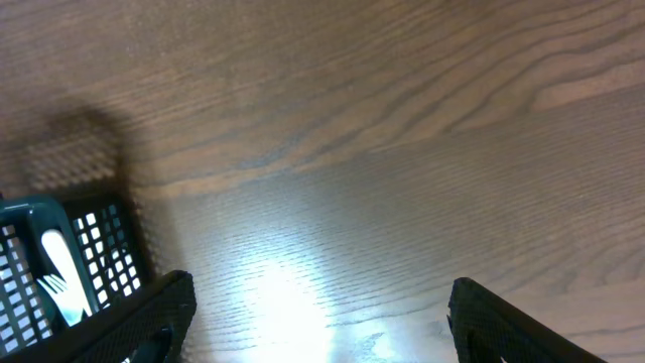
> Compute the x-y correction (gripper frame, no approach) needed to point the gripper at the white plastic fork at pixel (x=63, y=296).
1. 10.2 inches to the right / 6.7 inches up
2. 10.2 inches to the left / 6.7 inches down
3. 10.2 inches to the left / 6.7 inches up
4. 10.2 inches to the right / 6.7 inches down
2
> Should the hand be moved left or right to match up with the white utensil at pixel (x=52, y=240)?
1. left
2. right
1
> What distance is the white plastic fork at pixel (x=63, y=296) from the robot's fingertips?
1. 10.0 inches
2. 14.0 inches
2
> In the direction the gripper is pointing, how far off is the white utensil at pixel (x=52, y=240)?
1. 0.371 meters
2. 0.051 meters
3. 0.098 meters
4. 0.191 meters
4
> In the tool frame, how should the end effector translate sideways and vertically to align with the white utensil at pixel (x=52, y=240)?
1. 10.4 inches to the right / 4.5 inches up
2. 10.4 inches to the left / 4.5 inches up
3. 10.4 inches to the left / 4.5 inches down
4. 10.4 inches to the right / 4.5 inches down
3
